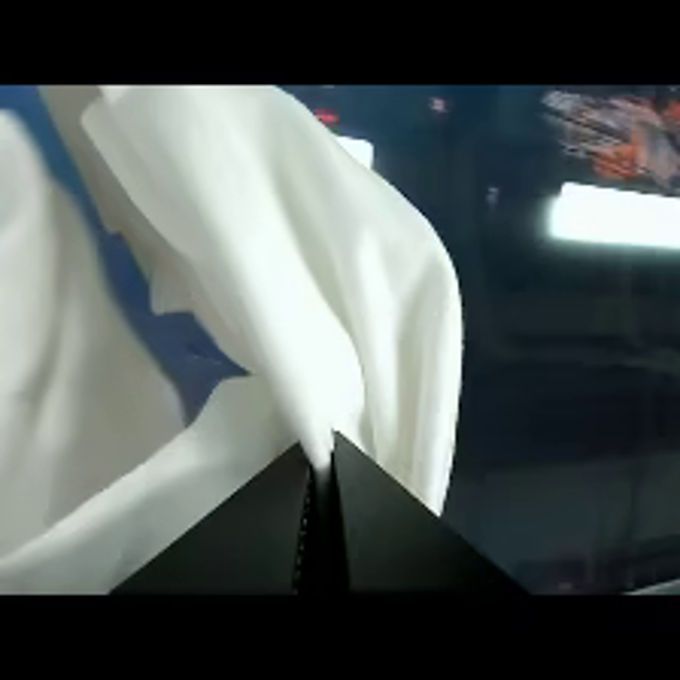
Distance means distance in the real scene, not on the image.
> Distance, pixel (541, 159) to pixel (505, 462)? Reply in plain English.
Measured point to point, pixel (541, 159) and pixel (505, 462) are 169 mm apart.
> How much distance separates the camera from pixel (599, 138)? Reply in plain English.
Seen from the camera, pixel (599, 138) lies at a depth of 414 mm.
> distance from camera to pixel (517, 207)? Reply in plain English.
The scene depth at pixel (517, 207) is 393 mm.
> Quick one: depth of pixel (475, 368)? Reply in plain English.
The range from the camera to pixel (475, 368) is 393 mm.
> What distance separates pixel (505, 462) from the camera? Reply in plain English.
In this image, the depth of pixel (505, 462) is roughly 412 mm.
